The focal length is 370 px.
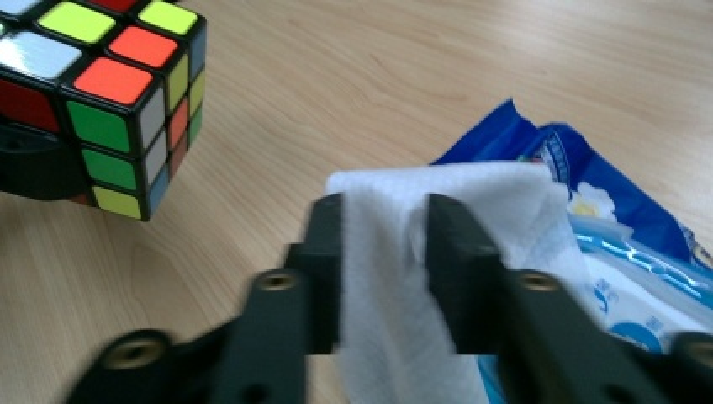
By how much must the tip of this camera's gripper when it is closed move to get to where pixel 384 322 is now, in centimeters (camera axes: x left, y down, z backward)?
(-0.1, 3.3, -0.7)

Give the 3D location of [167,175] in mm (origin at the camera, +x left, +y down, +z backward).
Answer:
(71, -10, -137)

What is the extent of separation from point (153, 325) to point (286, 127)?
0.149m

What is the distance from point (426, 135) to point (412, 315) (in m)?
0.155

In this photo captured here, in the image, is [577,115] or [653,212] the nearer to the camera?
[653,212]

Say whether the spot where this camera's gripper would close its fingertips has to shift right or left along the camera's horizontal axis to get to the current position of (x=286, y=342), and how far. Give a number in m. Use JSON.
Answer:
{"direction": "left", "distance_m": 0.019}

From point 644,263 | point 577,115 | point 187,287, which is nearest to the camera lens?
point 644,263

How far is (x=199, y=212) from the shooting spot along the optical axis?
8.46 inches

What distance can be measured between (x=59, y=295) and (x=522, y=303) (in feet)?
0.730

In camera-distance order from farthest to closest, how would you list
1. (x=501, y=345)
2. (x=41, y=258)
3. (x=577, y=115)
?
(x=577, y=115) > (x=41, y=258) > (x=501, y=345)

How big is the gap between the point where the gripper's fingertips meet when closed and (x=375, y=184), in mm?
14

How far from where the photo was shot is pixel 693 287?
0.473ft

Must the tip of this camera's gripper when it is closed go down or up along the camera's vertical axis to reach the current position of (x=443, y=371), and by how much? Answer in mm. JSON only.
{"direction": "down", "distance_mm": 42}

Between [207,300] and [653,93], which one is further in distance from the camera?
[653,93]

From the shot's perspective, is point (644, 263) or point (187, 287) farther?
point (187, 287)

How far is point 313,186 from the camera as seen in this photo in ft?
0.720

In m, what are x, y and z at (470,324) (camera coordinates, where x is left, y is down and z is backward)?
(-0.024, 0.026, -0.077)

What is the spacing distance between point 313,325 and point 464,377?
0.178 feet

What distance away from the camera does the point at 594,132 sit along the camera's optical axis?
224 mm

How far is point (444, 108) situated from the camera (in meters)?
0.254

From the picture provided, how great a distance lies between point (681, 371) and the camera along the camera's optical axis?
0.054 m

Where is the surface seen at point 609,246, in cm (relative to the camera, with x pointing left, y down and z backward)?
(-11.5, 2.0, -16.4)

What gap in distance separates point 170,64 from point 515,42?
28.0cm

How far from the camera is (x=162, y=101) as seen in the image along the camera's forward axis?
0.374 ft

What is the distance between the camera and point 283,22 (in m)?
0.370

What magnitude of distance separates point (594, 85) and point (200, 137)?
0.920 feet

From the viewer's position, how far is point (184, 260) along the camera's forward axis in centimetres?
19.4
